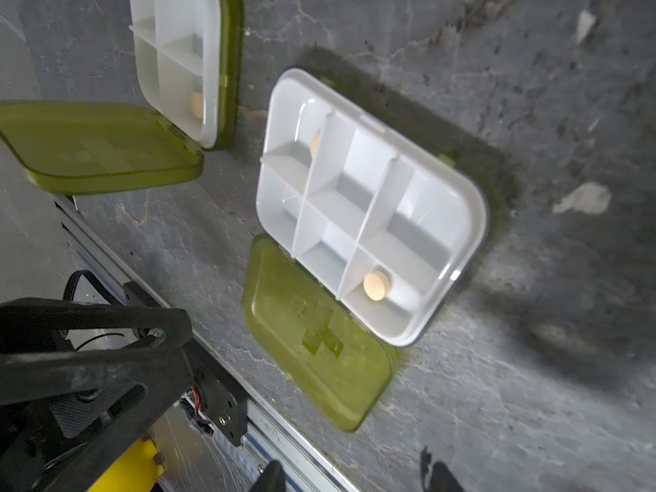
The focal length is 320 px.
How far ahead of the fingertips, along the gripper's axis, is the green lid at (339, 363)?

7.8cm

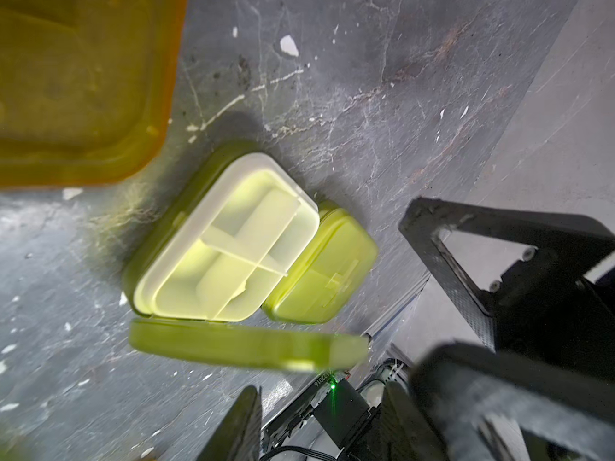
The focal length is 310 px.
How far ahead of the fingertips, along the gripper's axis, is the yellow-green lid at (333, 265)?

9.0cm

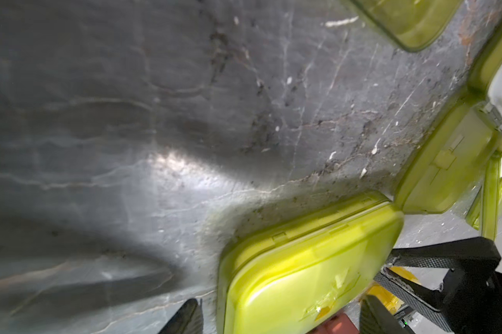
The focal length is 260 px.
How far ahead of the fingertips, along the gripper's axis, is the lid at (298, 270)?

0.9cm

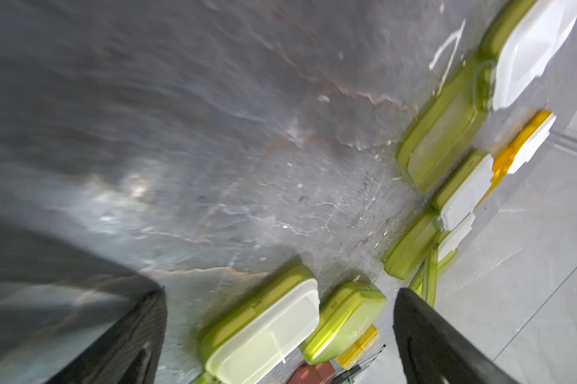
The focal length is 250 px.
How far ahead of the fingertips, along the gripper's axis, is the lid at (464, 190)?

13.0cm

